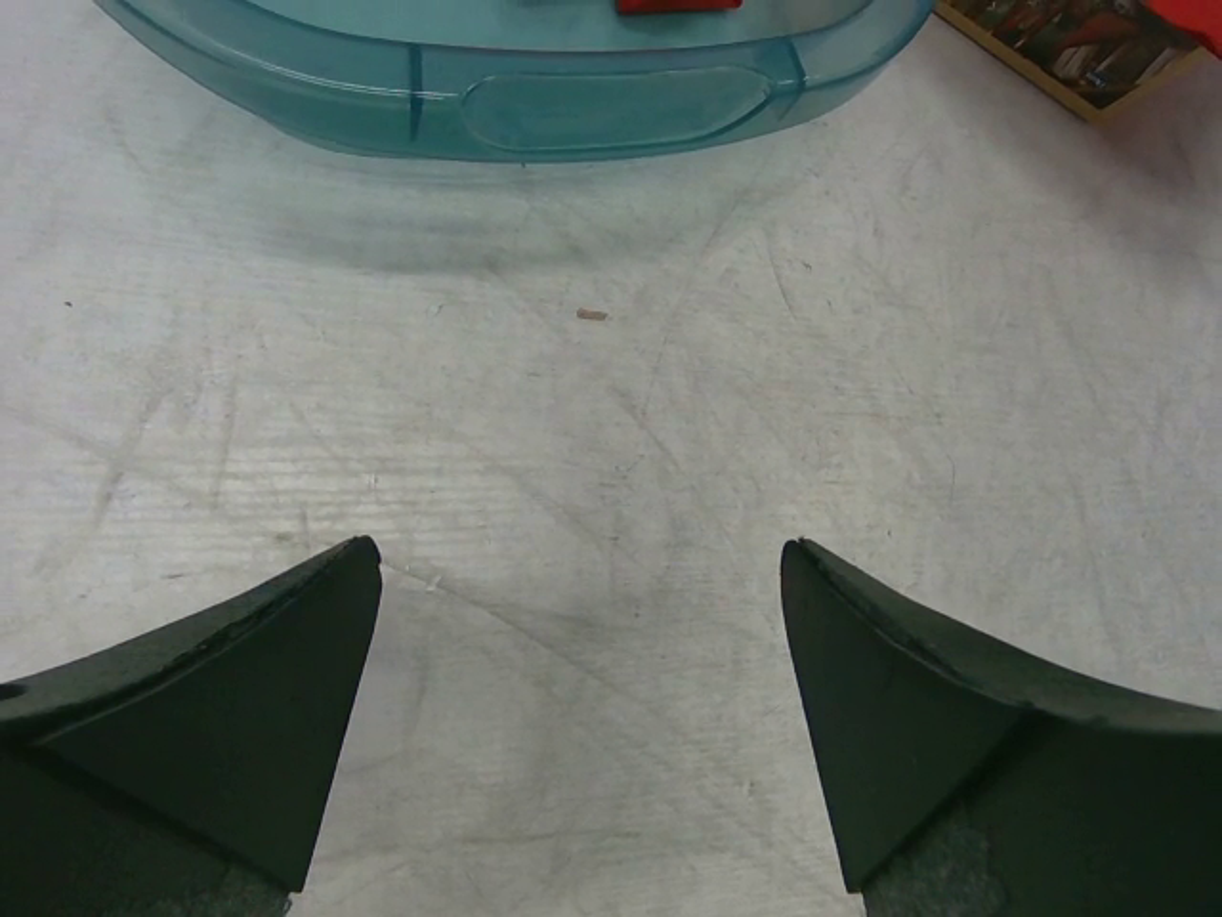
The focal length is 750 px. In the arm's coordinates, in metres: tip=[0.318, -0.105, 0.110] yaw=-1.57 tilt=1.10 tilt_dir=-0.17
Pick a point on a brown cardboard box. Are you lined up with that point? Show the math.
Brown cardboard box: pixel (1096, 56)
Where the gripper would land, going straight down: (500, 572)
Offset right in the picture ≈ 0.240 m
Offset up in the picture ≈ 0.221 m
Picture right, in the arm's axes = (cos(yaw), sin(yaw)) = (cos(-1.57), sin(-1.57)) = (0.001, -1.000)
Picture up, in the arm's axes = (-sin(yaw), cos(yaw)) = (1.000, 0.001)
Move = offset right × picture right + offset up × picture up = 0.240 × (0.001, -1.000) + 0.221 × (1.000, 0.001) = (0.221, -0.240) m
New position = tip + move = (0.318, -0.105) + (0.221, -0.240) = (0.539, -0.345) m
Distance to move = √(0.221² + (-0.240)²) = 0.326 m
Lined up (within 0.02 m)? 0.326 ≥ 0.02, so no
